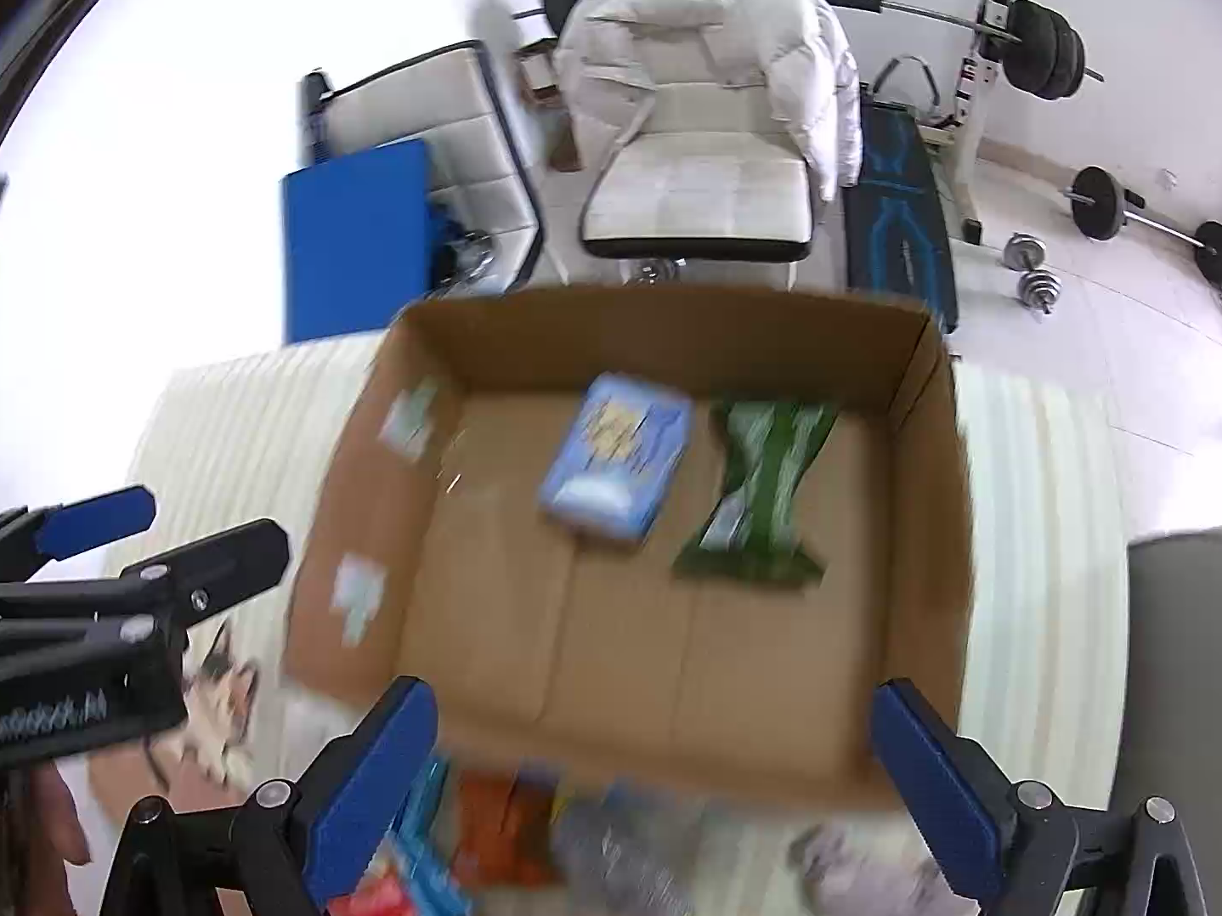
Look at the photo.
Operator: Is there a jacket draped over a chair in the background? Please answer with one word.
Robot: Yes
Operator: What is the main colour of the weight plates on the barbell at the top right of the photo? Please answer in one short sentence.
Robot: The weight plates are black.
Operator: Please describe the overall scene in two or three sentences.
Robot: An open cardboard box sits on a striped cloth, holding a blue package and a green packet, with several other colourful items lying in front of it. Gripper jaws with blue pads are visible at the lower edge, and another gripper appears at the left. In the background there are pale padded chairs and exercise equipment on a tiled floor.
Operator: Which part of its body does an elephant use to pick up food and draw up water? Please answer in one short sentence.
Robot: An elephant uses its trunk.
Operator: How long would the blue packet at <618, 456> be if I held it up to a ruler (inches)?
Robot: 4.0 in
